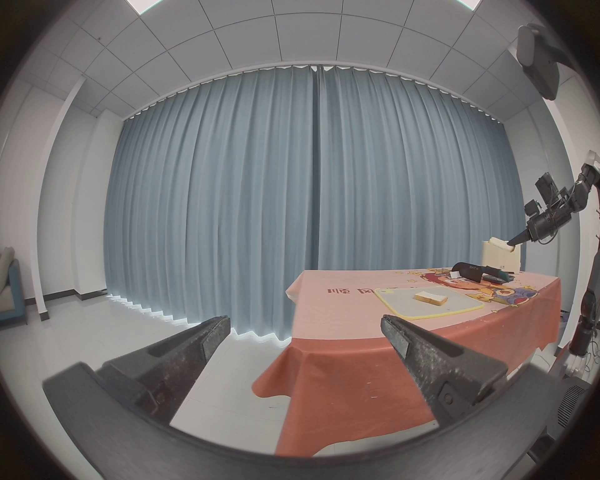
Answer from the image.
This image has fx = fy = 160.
How far into the scene is point <289, 91>, counting from the camera, in cm? A rough figure will do. Return JSON. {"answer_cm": 127}
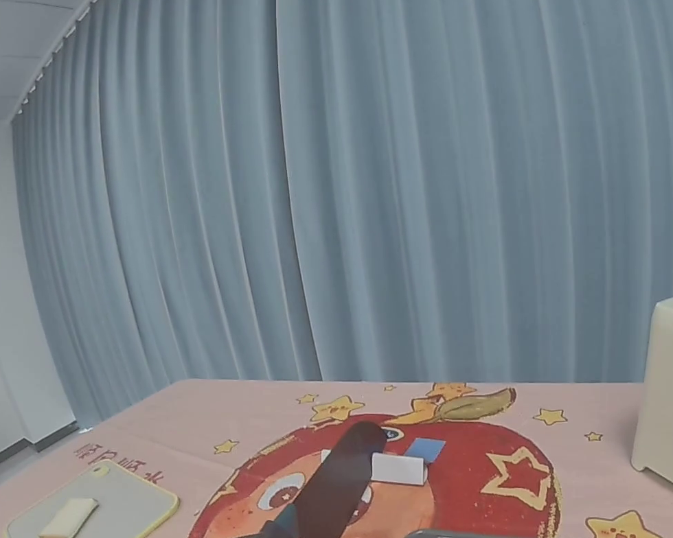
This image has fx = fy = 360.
How far into the scene is point <484, 482>, counting from the camera, in cm? A rough figure will do. Return JSON. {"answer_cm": 26}
